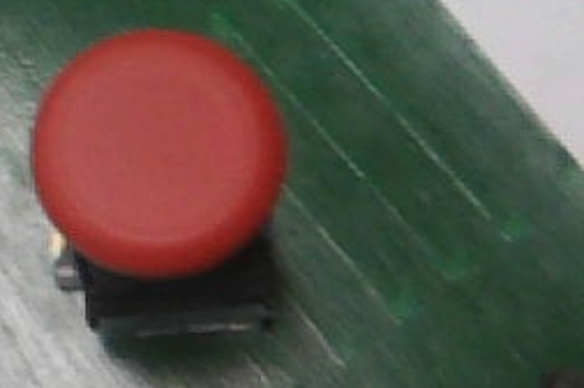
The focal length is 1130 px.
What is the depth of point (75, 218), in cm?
14.7
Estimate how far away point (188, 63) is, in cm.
15.3
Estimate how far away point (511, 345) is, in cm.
23.0
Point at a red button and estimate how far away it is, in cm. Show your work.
Pixel: (160, 135)
Endpoints: (33, 153), (285, 153)
Size in pixels = 285 − 33 = 252 px
Physical size ≈ 3.4 cm
Distance from the camera = focal length × physical size / size in pixels = 1130 × 3.4 / 252 = 15.2 cm
